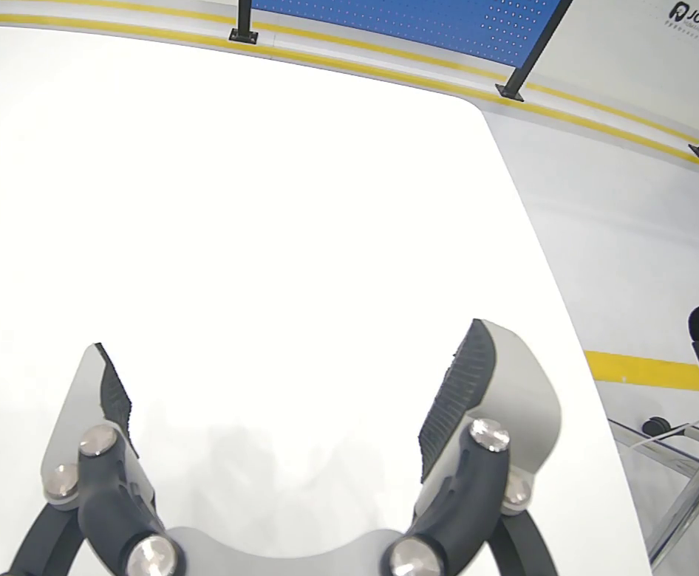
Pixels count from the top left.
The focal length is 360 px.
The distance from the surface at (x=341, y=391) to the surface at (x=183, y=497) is 9.3 cm.
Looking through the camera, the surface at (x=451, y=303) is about 26.3 cm away.
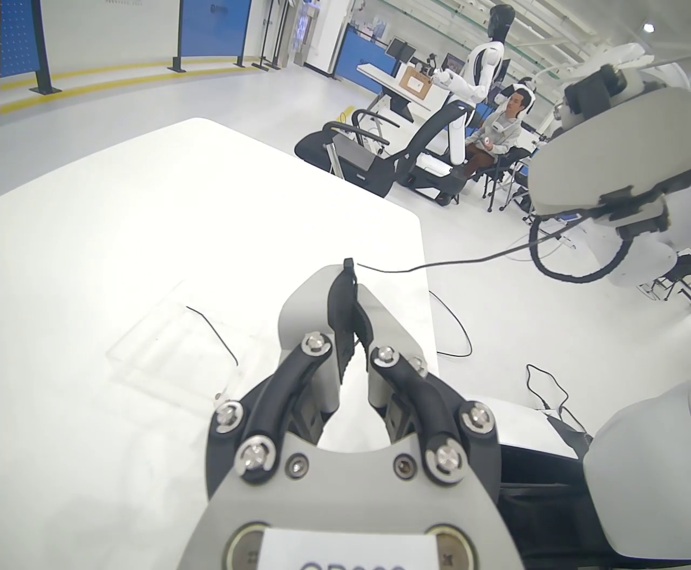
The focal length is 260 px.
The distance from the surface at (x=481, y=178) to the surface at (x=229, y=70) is 367.6 cm.
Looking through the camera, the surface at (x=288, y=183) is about 53.8 cm away.
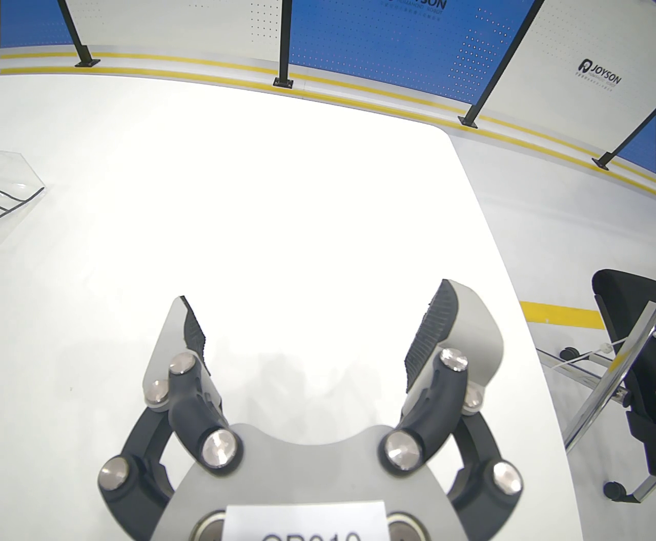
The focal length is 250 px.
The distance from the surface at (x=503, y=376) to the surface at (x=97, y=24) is 248.4 cm.
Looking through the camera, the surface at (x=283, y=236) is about 24.3 cm away.
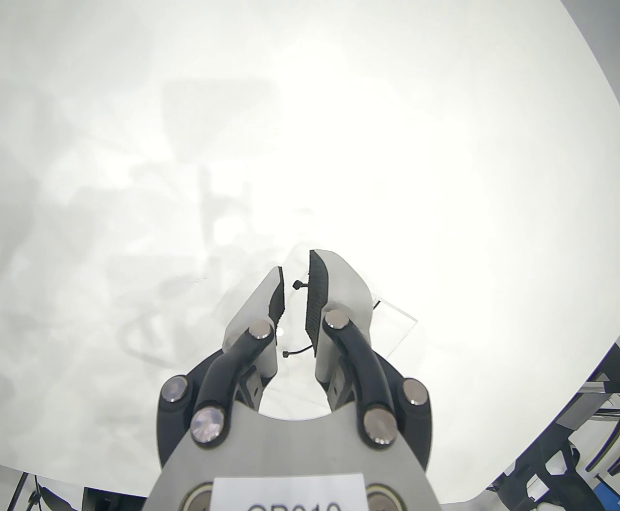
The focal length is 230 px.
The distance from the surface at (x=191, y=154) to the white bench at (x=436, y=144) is 17.0 cm.
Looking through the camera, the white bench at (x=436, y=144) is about 16.6 cm away.
